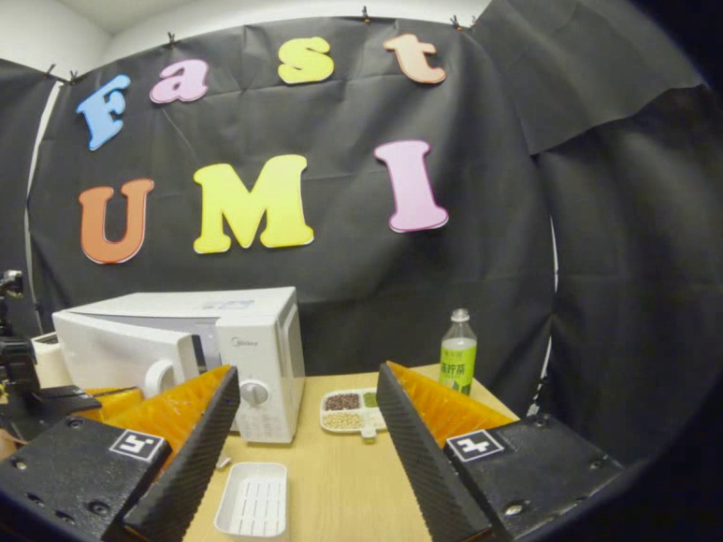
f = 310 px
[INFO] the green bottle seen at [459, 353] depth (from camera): 46.3 centimeters.
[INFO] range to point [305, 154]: 77.8 centimeters.
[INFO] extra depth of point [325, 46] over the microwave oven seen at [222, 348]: 40.0 centimeters.
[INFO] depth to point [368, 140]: 78.5 centimeters.
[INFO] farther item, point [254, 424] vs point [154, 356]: Point [254, 424].
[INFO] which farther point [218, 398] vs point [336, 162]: Point [336, 162].
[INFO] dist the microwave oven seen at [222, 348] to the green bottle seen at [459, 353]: 36.5 centimeters.
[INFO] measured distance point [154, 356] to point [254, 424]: 19.0 centimeters.
